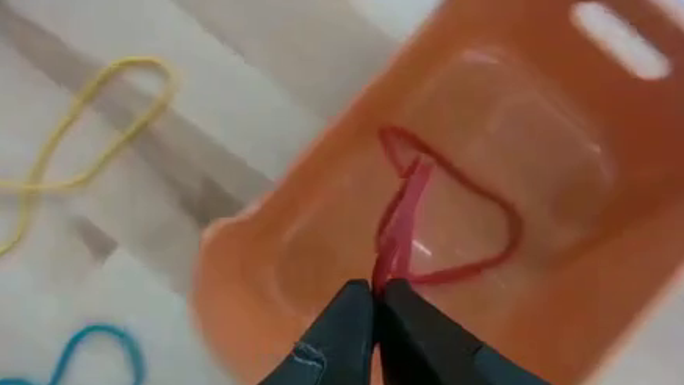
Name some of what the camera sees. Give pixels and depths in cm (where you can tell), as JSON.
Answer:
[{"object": "orange basket", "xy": [650, 176], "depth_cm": 17.2}, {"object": "red band", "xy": [403, 223]}]

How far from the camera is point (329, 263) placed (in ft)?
0.634

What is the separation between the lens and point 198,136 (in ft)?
0.664

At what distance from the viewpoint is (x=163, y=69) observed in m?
0.205

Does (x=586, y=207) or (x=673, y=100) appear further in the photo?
(x=586, y=207)

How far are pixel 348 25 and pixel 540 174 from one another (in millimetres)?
95

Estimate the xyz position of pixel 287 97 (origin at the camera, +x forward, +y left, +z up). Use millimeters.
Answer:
(204, 22, 37)

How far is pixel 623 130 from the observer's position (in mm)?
179

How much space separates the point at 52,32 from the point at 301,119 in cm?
10.9

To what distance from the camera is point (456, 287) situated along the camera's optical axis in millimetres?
191

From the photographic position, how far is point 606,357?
0.438ft

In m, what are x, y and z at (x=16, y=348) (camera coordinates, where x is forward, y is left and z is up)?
(0.193, 0.128, -0.061)

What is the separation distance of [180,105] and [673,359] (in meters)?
0.215

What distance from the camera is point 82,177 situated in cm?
20.1

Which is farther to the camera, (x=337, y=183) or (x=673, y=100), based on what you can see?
(x=337, y=183)

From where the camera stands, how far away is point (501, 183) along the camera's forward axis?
0.195m

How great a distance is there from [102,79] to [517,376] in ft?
0.645

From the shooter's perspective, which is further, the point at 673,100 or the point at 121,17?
the point at 121,17
